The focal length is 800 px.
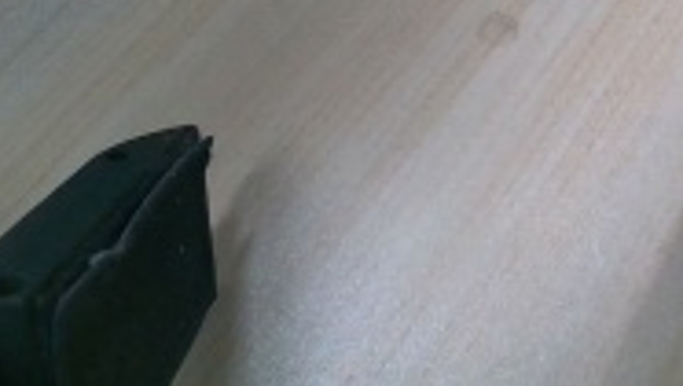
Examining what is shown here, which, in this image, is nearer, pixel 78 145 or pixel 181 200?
pixel 181 200

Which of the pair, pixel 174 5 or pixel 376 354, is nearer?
pixel 376 354

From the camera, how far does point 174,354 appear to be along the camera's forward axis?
0.279ft

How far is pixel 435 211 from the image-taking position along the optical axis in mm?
108

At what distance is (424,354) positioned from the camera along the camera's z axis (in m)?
0.101

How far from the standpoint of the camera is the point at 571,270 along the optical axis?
4.06 inches

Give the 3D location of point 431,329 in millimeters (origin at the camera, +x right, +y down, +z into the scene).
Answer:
(12, 17, 102)

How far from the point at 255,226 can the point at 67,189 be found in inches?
1.37

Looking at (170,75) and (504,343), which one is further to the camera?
(170,75)

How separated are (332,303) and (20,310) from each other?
49mm

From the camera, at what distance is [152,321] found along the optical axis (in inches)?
3.12

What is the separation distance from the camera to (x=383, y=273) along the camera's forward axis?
106 mm

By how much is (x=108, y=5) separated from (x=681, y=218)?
91 mm

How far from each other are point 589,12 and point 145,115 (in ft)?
0.224

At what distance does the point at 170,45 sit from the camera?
123mm

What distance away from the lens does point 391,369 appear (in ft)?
0.331

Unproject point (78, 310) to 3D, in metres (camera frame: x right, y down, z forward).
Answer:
(-0.020, 0.009, 0.066)

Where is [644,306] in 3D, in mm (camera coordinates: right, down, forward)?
(39, 15, 100)

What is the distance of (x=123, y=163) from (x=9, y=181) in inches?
1.57

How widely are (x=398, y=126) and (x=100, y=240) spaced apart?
53 millimetres

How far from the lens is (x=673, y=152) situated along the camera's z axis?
0.108 metres
